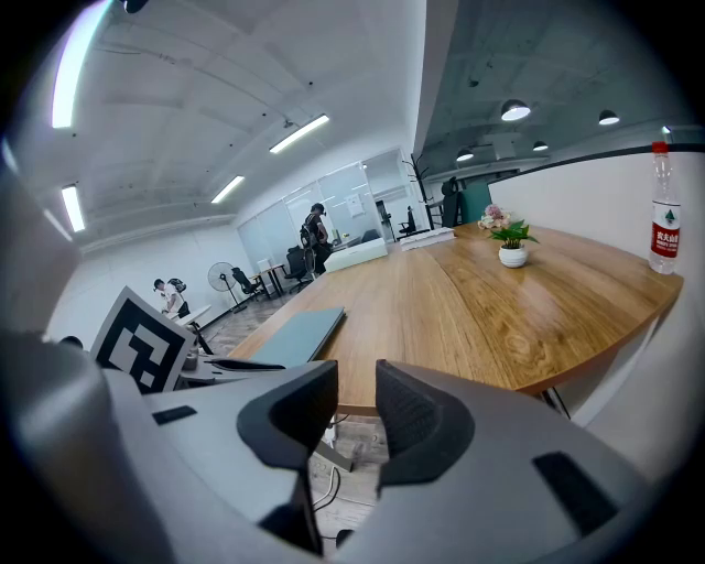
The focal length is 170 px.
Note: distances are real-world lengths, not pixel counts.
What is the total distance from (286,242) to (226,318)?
8.436 ft

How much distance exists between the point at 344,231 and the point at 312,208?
3.609ft

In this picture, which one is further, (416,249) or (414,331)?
(416,249)

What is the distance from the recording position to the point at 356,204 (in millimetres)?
3561

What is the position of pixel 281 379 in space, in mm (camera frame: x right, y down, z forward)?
(-38, 50, 71)

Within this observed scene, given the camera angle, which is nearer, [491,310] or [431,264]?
[491,310]

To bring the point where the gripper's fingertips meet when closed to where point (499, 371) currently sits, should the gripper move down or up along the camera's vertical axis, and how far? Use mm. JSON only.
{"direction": "down", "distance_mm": 39}

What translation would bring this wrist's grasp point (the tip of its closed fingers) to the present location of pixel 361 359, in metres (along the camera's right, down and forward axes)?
(0.013, 0.057, 0.108)

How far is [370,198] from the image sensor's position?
347.5 cm

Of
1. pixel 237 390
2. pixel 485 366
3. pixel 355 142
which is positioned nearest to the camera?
pixel 237 390

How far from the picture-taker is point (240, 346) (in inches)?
14.01

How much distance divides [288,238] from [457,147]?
559.0cm

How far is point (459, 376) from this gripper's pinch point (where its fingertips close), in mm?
125

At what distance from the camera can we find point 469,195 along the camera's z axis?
3.612 feet

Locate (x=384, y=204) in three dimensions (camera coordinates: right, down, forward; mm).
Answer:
(667, -1824, 3831)

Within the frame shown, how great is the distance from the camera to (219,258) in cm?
397.1

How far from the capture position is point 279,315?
0.49 m

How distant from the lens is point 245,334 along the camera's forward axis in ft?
7.73

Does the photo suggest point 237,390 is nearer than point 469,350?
Yes

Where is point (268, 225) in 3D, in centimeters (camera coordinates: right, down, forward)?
(-248.6, -150.4, 420.3)

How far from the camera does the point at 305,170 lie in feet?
11.39

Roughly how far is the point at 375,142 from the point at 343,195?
136.1cm

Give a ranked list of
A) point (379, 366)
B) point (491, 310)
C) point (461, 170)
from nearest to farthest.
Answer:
point (379, 366), point (491, 310), point (461, 170)

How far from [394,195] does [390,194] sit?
0.355ft

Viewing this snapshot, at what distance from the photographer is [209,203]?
363.2 centimetres

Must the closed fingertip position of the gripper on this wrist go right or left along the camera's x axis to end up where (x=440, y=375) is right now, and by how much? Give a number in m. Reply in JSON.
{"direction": "right", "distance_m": 0.050}

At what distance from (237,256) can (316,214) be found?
138.28 inches
